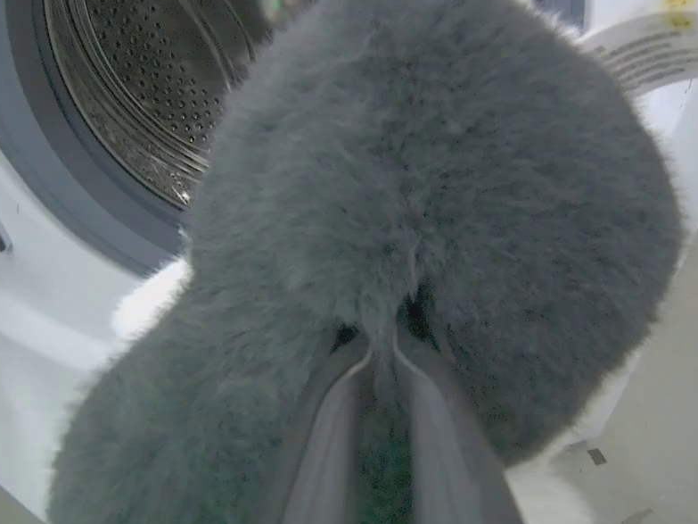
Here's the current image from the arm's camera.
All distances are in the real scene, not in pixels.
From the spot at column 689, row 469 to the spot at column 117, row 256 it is 667 millimetres.
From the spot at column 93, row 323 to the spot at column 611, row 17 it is 396 millimetres.
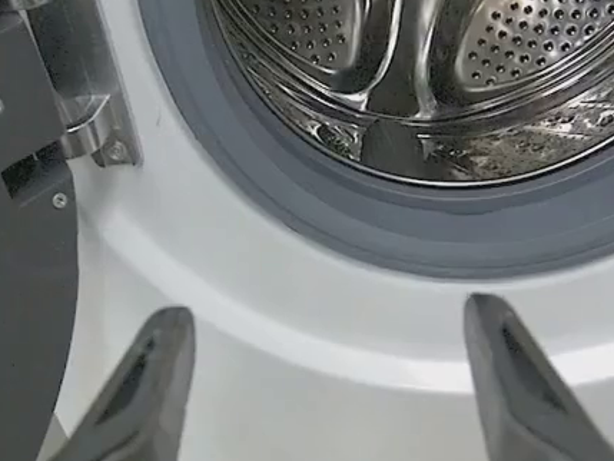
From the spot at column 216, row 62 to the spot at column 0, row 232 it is 136 millimetres.
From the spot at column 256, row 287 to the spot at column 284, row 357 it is 50 millimetres.
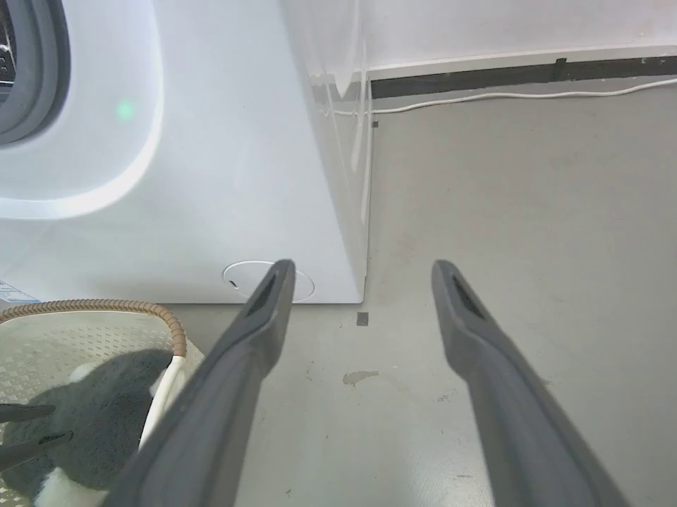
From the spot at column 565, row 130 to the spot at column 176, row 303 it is 754 millimetres.
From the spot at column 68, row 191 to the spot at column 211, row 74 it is 238 millimetres.
